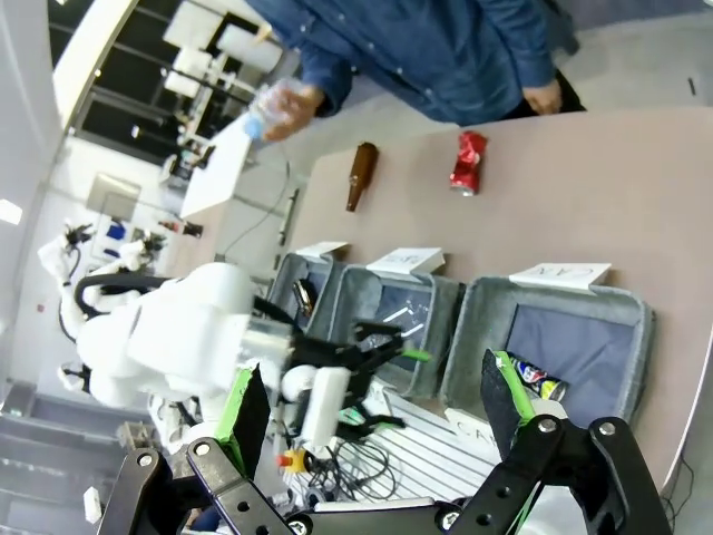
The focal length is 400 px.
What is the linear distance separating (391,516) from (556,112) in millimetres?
956

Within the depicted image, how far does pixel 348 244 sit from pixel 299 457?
2.199 ft

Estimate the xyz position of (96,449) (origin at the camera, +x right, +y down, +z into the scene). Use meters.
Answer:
(-3.226, 2.158, 3.986)

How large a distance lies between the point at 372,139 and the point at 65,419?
5.216 metres

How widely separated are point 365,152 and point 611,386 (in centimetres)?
82.3

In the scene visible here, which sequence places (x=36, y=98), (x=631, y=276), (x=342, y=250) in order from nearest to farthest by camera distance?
(x=631, y=276) → (x=342, y=250) → (x=36, y=98)

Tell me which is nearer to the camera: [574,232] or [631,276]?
[631,276]

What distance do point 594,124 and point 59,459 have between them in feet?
17.125

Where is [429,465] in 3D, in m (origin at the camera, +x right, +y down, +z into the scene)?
(0.167, 0.437, 0.860)

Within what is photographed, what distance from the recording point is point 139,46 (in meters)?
5.137

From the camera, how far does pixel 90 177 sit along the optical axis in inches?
207.69

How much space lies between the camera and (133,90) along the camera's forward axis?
5.562 meters

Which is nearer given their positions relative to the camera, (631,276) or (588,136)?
(631,276)

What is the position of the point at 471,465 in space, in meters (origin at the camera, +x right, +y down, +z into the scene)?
(0.244, 0.403, 0.777)

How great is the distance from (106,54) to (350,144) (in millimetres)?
5199

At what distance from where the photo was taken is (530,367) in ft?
1.939

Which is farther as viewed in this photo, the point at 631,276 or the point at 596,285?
the point at 631,276

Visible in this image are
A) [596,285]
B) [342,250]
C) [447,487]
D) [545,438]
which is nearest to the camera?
[545,438]

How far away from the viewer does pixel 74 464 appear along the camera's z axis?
11.319 feet

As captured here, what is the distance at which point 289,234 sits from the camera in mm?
3405

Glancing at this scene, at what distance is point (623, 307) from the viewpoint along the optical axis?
48.1cm

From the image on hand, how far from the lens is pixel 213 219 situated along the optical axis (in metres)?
2.169

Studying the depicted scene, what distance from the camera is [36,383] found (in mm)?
4668
